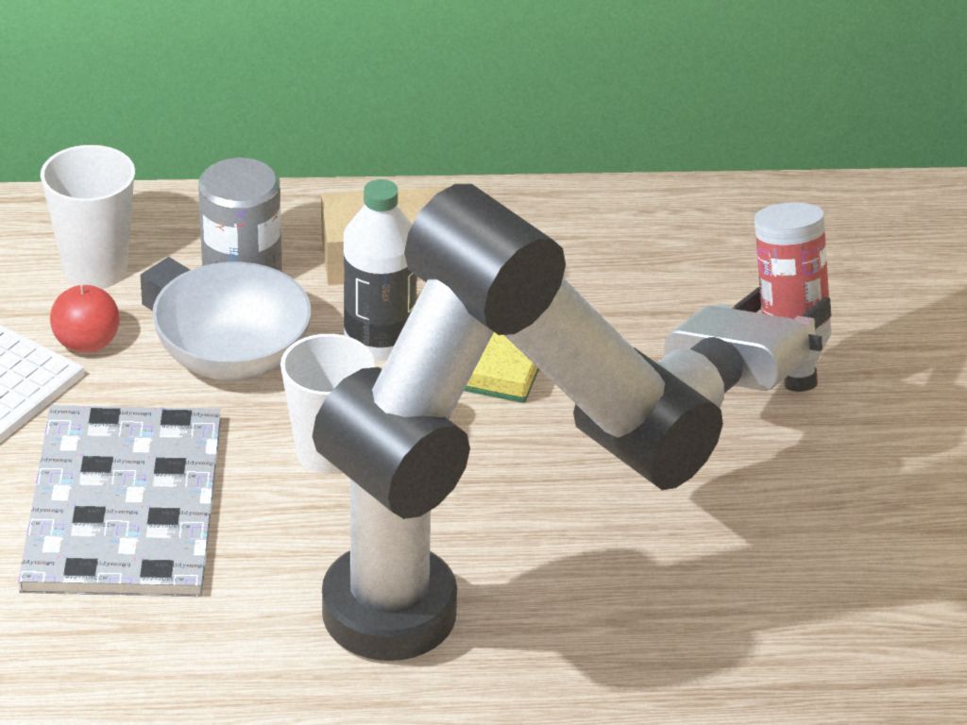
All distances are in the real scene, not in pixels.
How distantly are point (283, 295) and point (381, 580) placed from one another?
0.415 m

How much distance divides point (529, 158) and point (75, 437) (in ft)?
2.459

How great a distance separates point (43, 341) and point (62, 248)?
0.092 meters

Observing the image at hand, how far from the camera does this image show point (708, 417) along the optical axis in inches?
88.90

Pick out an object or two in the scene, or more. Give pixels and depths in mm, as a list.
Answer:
- bottle (378, 271): 2449 mm

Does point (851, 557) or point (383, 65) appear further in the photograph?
point (383, 65)

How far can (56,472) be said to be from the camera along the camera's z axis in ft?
7.776

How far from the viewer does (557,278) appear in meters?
2.110

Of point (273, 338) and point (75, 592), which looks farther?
point (273, 338)

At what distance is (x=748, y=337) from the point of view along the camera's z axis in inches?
92.64

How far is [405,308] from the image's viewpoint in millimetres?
2488

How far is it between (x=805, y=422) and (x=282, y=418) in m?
0.461

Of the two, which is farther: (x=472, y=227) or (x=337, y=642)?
(x=337, y=642)

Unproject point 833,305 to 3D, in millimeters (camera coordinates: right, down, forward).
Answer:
(325, -53, 2594)

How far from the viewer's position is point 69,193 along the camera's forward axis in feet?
8.455

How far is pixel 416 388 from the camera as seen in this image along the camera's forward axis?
2105 mm

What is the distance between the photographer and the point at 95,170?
2.573 m

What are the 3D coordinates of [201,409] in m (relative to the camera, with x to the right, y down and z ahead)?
(-0.246, 0.041, 2.437)
